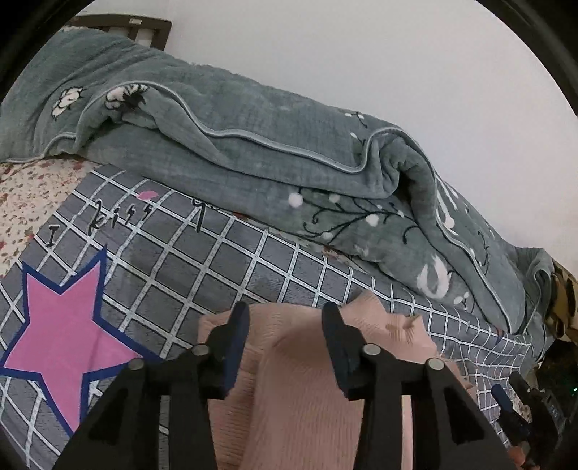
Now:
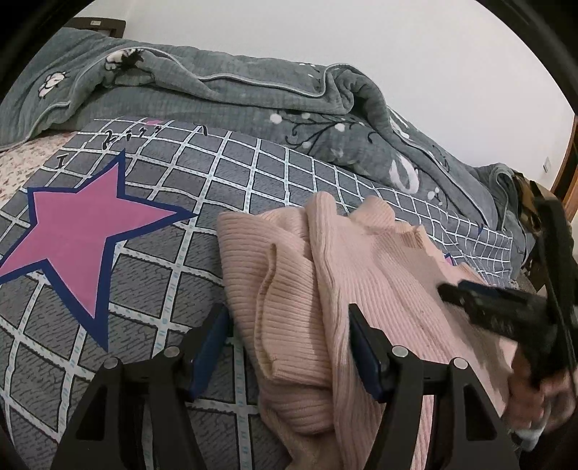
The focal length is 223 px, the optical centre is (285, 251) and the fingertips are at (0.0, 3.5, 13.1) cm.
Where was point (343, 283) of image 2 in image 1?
out of view
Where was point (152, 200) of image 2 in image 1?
[123, 333]
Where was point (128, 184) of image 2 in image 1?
[105, 299]
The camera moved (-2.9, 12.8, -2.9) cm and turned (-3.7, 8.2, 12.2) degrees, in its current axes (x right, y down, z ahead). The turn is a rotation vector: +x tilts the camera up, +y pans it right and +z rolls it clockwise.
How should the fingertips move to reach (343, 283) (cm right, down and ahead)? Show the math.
In image 1: out of view, so can't triangulate
Depth by eye ≈ 11.8 cm
Right of the camera = (x - centre x) · depth / focal length = (343 - 285) · 11.8 / 223 = 3.1 cm
Down from the camera = (y - centre y) · depth / focal length = (283 - 251) · 11.8 / 223 = 1.7 cm
From the fingertips = (right, down, depth) - fingertips = (3.1, 1.7, 11.8) - (0.0, 3.5, 13.1) = (3.1, -1.8, -1.3) cm
Between the fingers? no
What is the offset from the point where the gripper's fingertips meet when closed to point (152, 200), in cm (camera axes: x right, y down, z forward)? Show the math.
In image 1: (123, 333)
Lens distortion: too large to triangulate
Depth by eye ≈ 15.3 cm
Right of the camera ≈ -10.7 cm
Down from the camera ≈ -4.1 cm
From the fingertips = (right, down, depth) - fingertips = (-10.7, -4.1, 15.3) - (0.0, 3.5, 13.1) = (-10.7, -7.6, 2.2) cm
Between the fingers? no
